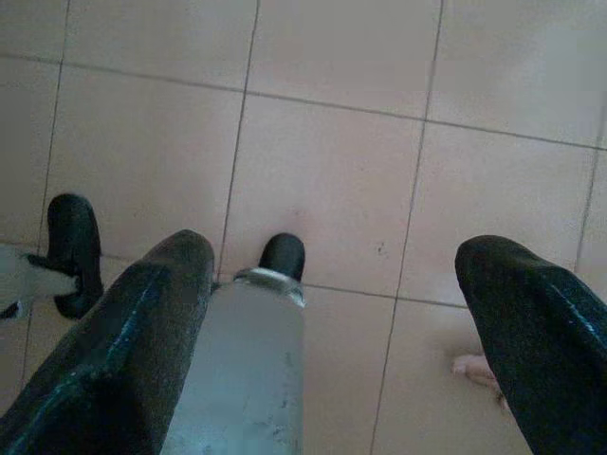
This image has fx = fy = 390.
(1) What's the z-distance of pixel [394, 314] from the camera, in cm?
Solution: 66.3
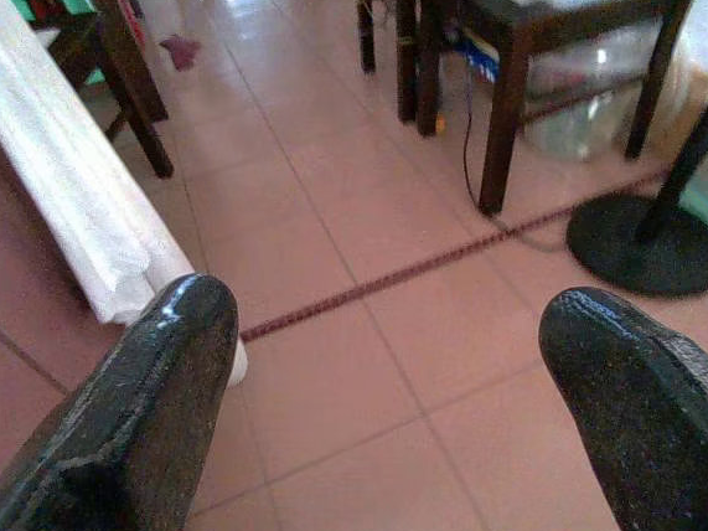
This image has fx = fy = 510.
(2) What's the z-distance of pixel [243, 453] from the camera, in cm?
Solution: 85.6
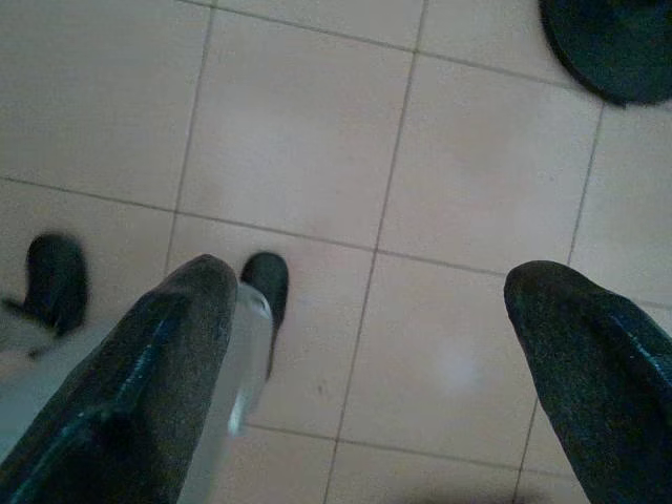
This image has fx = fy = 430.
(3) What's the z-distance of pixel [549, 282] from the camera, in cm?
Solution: 8.6
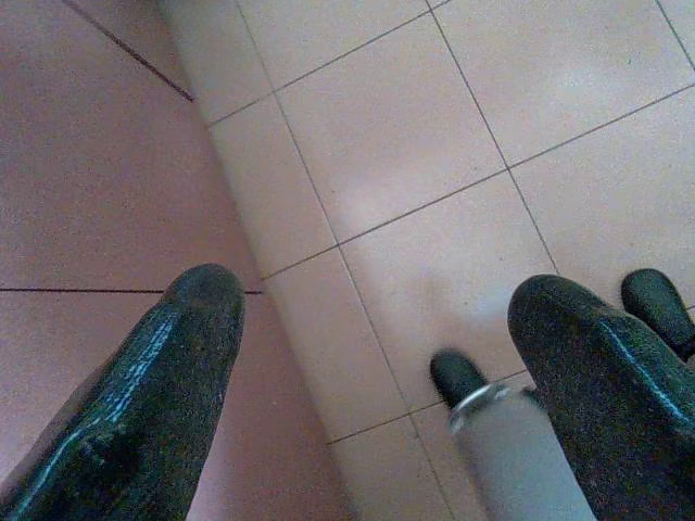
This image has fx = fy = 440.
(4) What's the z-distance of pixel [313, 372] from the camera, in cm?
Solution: 72.1
